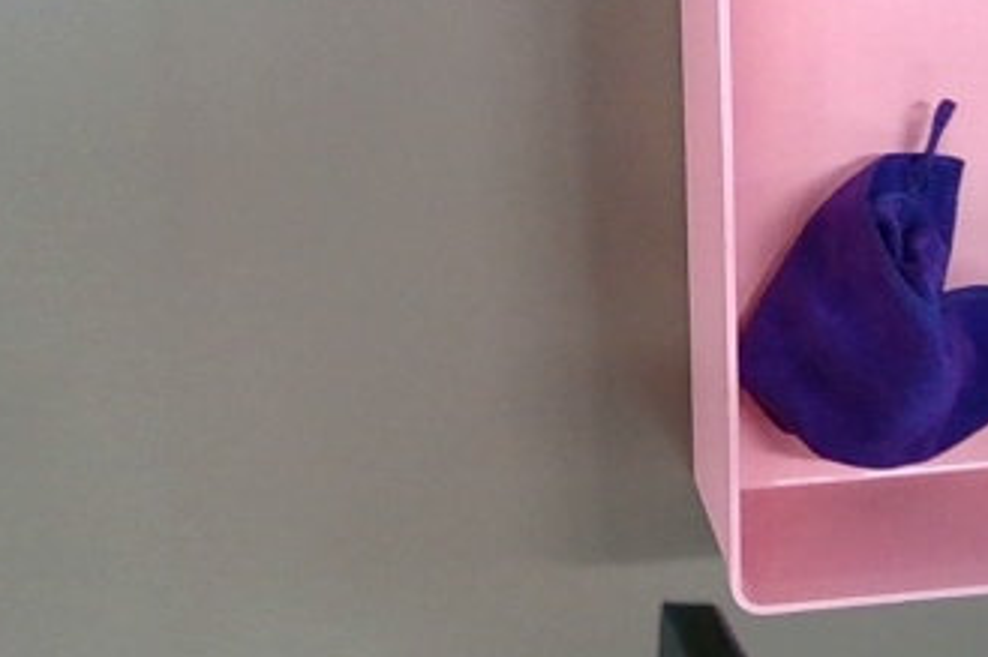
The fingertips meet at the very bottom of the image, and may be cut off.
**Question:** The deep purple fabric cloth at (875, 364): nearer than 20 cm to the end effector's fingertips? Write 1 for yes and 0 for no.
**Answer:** 0

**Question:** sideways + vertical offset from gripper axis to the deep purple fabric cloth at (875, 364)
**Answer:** 23.0 cm right and 5.7 cm down

